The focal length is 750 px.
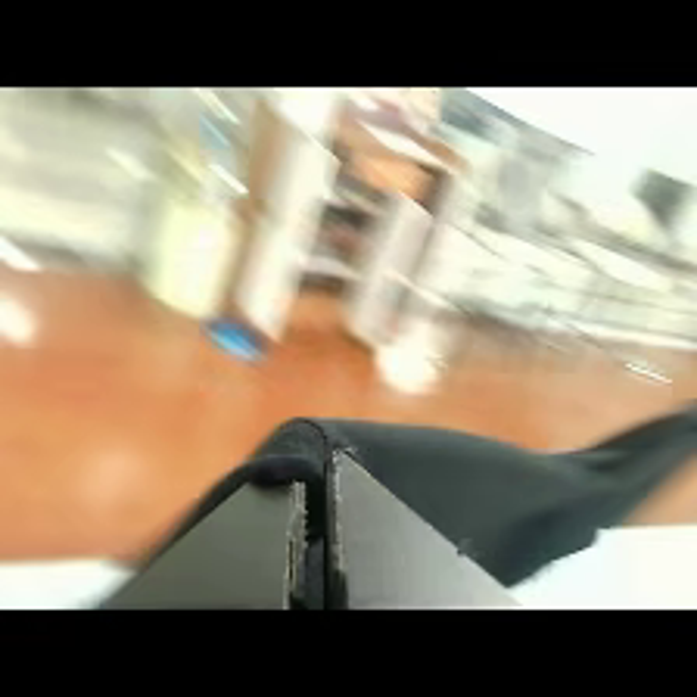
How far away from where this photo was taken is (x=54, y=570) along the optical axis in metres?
0.828
